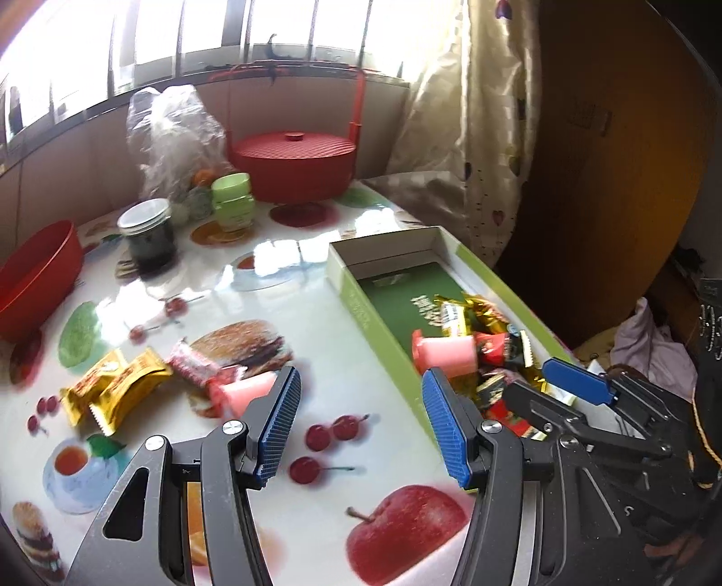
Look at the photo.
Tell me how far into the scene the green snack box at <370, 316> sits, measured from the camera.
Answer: roughly 0.210 metres
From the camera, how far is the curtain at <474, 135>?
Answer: roughly 0.520 metres
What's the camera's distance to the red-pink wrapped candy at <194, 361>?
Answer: roughly 0.173 metres
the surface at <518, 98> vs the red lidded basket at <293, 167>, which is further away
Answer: the surface at <518, 98>
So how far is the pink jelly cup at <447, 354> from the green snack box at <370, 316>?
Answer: roughly 0.065 metres
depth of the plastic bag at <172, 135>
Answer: roughly 0.258 metres
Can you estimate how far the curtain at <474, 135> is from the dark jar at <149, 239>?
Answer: roughly 0.659 metres
